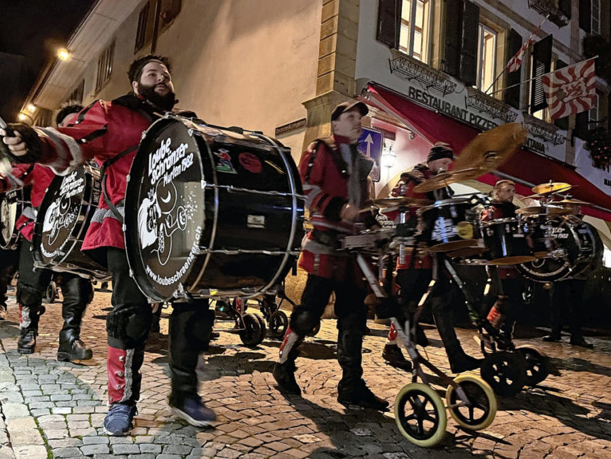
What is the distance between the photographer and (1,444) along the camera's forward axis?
7.34ft

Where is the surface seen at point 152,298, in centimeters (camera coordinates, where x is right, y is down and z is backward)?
(-74, 33, -249)

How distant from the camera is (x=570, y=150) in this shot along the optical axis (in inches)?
565

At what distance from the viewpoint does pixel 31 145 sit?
2.33m

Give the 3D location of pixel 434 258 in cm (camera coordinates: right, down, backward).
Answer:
(87, 19, -351)

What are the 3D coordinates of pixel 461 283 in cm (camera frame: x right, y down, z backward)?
(101, 35, -336)

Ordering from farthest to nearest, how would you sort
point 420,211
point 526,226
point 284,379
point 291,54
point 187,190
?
point 291,54 > point 526,226 > point 284,379 > point 420,211 > point 187,190

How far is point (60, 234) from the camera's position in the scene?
11.1 ft

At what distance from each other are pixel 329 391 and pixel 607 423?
187cm

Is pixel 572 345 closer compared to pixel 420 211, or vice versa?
pixel 420 211

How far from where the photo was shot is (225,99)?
40.3 feet

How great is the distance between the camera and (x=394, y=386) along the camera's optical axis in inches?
156

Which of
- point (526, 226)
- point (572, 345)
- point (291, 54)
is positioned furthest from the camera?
point (291, 54)

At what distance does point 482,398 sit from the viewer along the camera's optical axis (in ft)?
9.68

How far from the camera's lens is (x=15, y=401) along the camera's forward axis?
9.22 ft

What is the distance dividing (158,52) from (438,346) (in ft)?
45.4

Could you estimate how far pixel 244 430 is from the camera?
270cm

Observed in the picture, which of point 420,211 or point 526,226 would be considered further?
point 526,226

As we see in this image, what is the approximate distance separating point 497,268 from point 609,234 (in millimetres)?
13858

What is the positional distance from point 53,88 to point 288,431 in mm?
31227

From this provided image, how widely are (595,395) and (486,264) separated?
146 centimetres

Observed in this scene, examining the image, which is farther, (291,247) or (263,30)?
(263,30)

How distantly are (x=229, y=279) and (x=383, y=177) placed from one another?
890 centimetres
